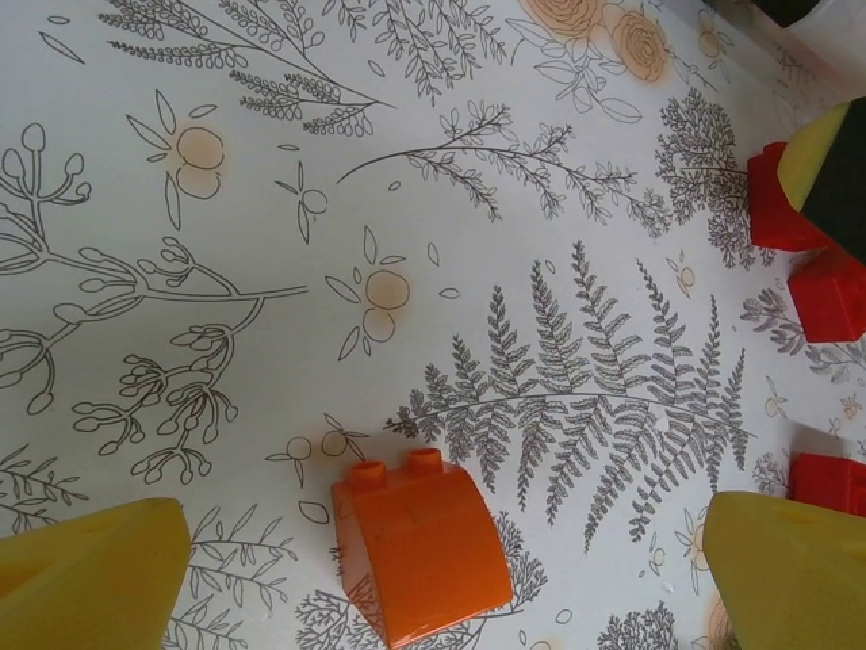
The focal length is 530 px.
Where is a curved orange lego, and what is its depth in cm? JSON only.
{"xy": [420, 549], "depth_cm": 11.7}
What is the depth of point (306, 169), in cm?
13.8
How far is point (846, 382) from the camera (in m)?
0.253
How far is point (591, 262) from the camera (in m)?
0.182
